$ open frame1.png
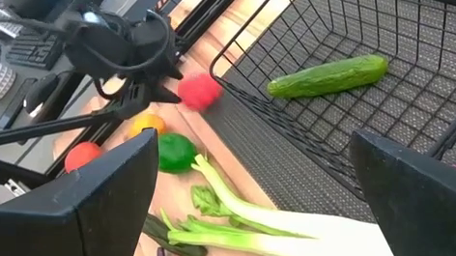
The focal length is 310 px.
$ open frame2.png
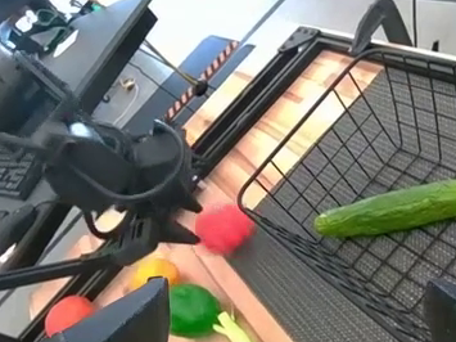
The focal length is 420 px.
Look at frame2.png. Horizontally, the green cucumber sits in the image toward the right.
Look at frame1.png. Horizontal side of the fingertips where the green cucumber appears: right
